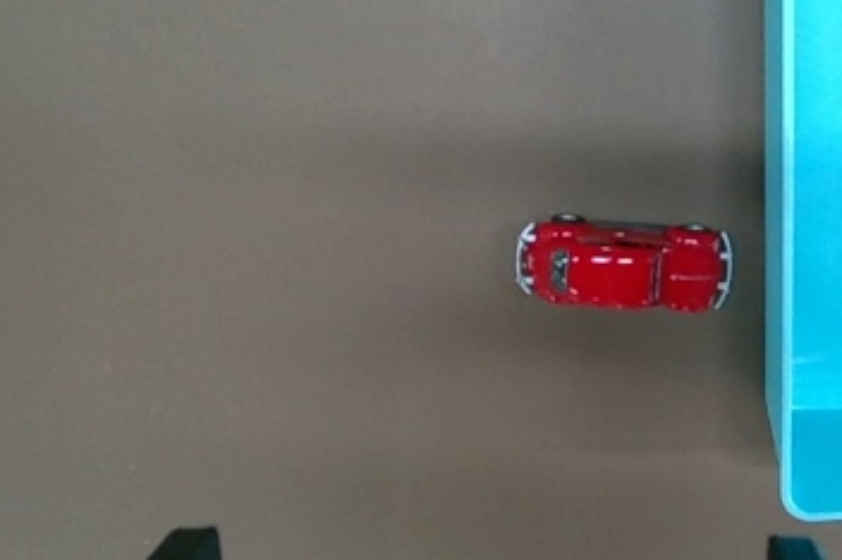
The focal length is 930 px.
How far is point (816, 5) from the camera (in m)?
0.481
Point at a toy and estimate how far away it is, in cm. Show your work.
Pixel: (570, 259)
Opposite edges: (518, 256), (731, 269)
Apparent span = sqrt((731 - 518)^2 + (269 - 256)^2) = 213 px
Actual span ≈ 11.3 cm
Distance = focal length * actual span / apparent span = 930 * 11.3 / 213 = 49.3 cm
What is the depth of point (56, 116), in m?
0.507
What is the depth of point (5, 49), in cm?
50.0
